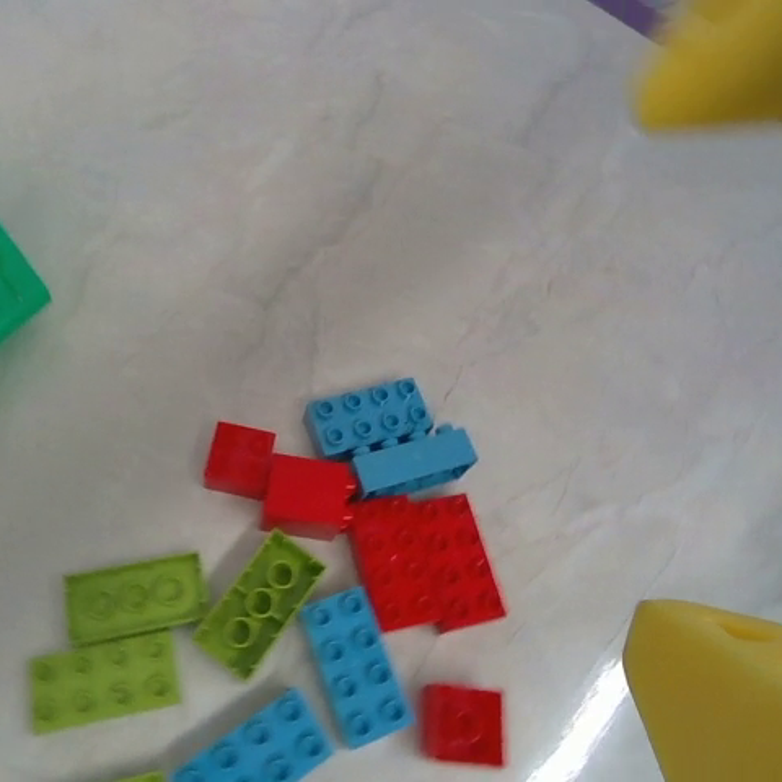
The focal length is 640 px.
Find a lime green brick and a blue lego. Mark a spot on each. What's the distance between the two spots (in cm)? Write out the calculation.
Lime green brick: pixel (238, 631), depth ≈ 29.0 cm
Blue lego: pixel (380, 416), depth ≈ 34.5 cm
Gap across the image ≈ 11.9 cm
Depth gap = 34.5 - 29.0 = 5.5 cm
Total distance = √(gap across the image² + depth gap²) = √(11.9² + 5.5²) = 13.1 cm
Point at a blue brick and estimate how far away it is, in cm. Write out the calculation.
Location: (369, 701)
Edges: (327, 598), (382, 737)
Size in the image = √((382 - 327)² + (737 - 598)²) = 149 px
Real size ≈ 6.3 cm
Distance from the camera = focal length · real size / size in the image = 640 · 6.3 / 149 = 27.1 cm
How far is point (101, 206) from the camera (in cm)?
41.1
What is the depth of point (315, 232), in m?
0.423
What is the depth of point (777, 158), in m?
0.518
